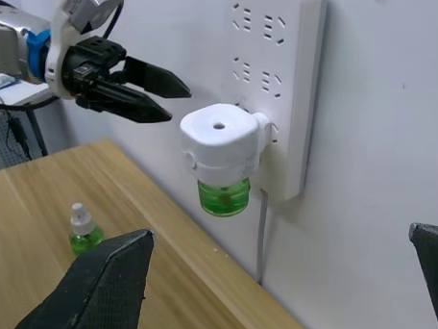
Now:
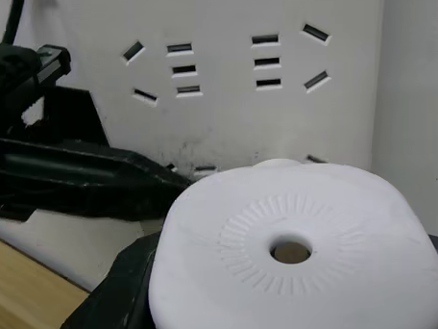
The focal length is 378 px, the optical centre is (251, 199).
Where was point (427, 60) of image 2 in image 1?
[373, 79]
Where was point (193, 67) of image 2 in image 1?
[248, 65]
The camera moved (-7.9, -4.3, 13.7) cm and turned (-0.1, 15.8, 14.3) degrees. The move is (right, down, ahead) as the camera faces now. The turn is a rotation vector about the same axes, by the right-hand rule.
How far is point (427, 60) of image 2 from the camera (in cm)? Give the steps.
In image 1: (373, 79)
Lens distortion: small
Corrected for the turn = (373, 79) rotated by (0.1, -15.8, -14.3) degrees = (234, 70)
Disparity in x = 234 - 427 = -193 px
Pixels from centre = 234 - 251 = -17 px
Depth = (focal length × move right - pixels from centre × move ahead) / disparity = (378 × (-7.9) - (-17) × 13.7) / (-193) = (-2986.2 - (-232.9)) / (-193) = -2753.3 / (-193) = 14.3 cm
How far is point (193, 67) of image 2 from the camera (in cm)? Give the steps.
In image 1: (248, 65)
Lens distortion: small
Corrected for the turn = (248, 65) rotated by (0.1, -15.8, -14.3) degrees = (106, 76)
Disparity in x = 106 - 193 = -87 px
Pixels from centre = 106 - 251 = -145 px
Depth = (focal length × move right - pixels from centre × move ahead) / disparity = (378 × (-7.9) - (-145) × 13.7) / (-87) = (-2986.2 - (-1986.5)) / (-87) = -999.7 / (-87) = 11.5 cm
